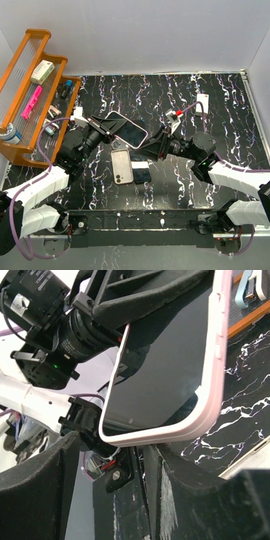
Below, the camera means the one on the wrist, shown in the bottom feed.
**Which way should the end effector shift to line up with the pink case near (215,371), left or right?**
right

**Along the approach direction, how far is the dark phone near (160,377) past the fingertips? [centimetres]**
0.7

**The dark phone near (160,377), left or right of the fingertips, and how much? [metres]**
right by 0.026

